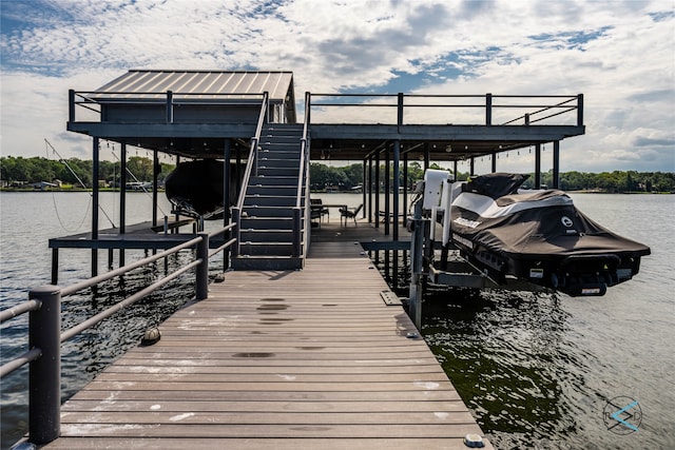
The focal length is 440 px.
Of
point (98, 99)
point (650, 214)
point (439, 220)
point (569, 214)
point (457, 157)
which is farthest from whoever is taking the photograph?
point (650, 214)

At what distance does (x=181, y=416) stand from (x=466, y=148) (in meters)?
14.9

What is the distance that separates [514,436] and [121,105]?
13.6 m

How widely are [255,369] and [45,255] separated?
19.7m

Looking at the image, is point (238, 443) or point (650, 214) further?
point (650, 214)

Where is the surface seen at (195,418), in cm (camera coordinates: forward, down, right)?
(276, 122, -89)

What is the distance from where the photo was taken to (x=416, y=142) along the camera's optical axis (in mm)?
14281

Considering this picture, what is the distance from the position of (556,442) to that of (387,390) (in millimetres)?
3331

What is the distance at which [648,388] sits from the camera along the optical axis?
672cm

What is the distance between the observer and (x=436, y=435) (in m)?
2.60

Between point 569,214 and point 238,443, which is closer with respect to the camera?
point 238,443

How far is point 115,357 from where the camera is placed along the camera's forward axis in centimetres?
792

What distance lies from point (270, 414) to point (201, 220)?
11987 millimetres

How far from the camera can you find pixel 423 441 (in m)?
2.55

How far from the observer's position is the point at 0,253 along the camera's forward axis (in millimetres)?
19516

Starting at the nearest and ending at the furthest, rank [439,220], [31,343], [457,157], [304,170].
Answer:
[31,343]
[439,220]
[304,170]
[457,157]

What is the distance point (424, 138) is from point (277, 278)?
678cm

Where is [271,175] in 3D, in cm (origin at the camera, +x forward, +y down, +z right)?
(1033, -116, -155)

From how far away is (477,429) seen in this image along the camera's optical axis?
265 cm

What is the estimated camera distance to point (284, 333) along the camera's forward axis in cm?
448

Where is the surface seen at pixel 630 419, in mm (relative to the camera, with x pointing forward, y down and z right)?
(5770, 2557, 3835)

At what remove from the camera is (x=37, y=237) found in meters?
25.2

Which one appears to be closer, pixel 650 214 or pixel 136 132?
pixel 136 132
